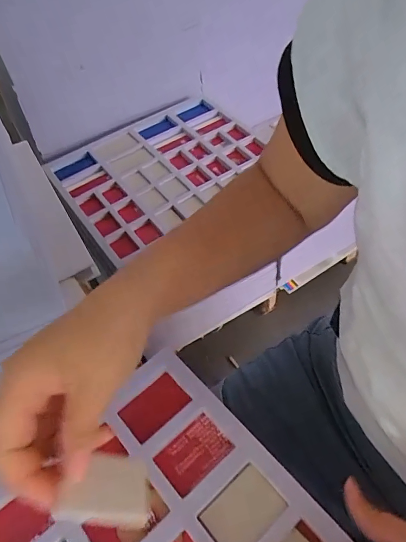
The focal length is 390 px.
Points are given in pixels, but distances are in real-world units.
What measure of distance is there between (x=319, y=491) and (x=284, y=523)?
115 millimetres

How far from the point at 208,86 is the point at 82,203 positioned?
0.536 meters

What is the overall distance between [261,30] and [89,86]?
1.753 ft

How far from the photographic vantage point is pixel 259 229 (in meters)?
0.338

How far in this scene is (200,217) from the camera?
341mm

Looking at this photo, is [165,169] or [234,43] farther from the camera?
[234,43]

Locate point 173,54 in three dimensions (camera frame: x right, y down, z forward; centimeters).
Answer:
(-6.8, -49.7, 90.4)

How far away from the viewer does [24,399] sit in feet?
0.708

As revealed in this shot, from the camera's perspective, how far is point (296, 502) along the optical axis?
280 millimetres

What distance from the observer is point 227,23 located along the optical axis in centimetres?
99.6

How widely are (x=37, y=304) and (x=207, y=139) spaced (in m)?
0.590

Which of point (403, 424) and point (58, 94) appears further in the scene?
point (58, 94)

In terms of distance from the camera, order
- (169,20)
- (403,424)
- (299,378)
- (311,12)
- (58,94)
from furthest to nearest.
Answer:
1. (58,94)
2. (169,20)
3. (299,378)
4. (403,424)
5. (311,12)

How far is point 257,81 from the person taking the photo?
1229 millimetres

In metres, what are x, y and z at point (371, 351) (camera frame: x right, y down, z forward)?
(0.132, 0.063, 0.309)

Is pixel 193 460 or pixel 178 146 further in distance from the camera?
pixel 178 146

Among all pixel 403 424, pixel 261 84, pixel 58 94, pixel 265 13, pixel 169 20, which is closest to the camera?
pixel 403 424

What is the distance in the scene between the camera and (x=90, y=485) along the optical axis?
228 mm

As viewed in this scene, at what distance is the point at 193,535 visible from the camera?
0.894 feet

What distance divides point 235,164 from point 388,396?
1.991 feet

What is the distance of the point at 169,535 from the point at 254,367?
23.9 centimetres

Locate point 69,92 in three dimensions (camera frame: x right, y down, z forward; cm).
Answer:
(-34.0, -45.5, 100.7)

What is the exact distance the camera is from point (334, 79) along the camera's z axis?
22.7cm
